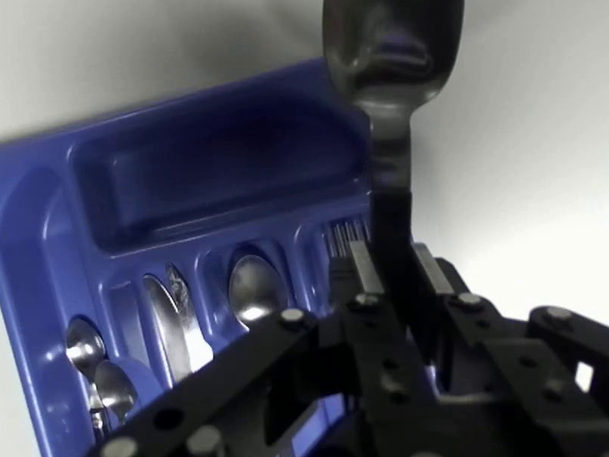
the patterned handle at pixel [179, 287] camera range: 35.5 centimetres
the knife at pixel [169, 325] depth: 36.2 centimetres
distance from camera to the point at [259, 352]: 11.1 centimetres
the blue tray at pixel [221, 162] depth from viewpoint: 37.2 centimetres
